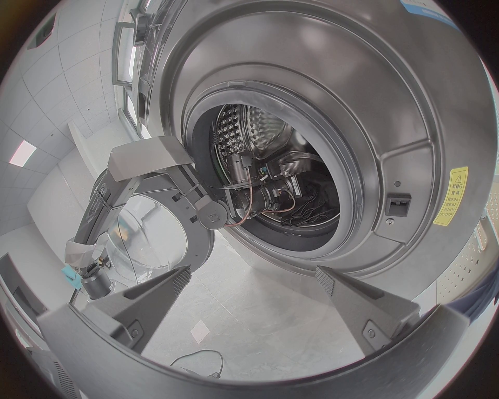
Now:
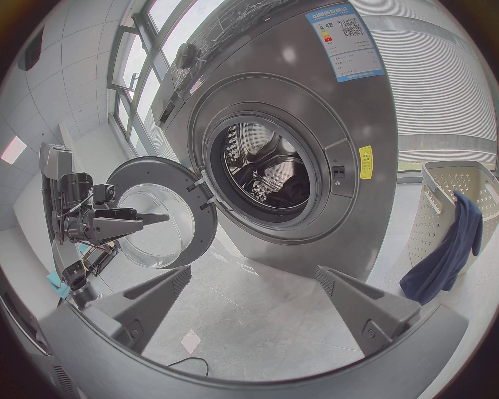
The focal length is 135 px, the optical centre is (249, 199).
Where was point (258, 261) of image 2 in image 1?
[264, 274]
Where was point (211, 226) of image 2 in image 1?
[206, 240]
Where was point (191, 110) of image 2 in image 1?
[159, 97]
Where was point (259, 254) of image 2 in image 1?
[265, 267]
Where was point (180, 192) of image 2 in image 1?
[165, 202]
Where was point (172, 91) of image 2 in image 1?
[138, 77]
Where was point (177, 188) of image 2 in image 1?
[161, 197]
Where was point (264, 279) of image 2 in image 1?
[269, 295]
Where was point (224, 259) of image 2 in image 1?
[229, 265]
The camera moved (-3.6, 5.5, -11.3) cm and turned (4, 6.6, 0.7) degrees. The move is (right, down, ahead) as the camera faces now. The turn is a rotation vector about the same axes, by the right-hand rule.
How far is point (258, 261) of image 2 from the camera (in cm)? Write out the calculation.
Same point in image 1: (264, 274)
Lens distortion: too large to triangulate
Estimated depth ~ 65.0 cm
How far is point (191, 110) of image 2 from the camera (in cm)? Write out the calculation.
Same point in image 1: (159, 97)
Lens distortion: too large to triangulate
Estimated depth ~ 27.8 cm
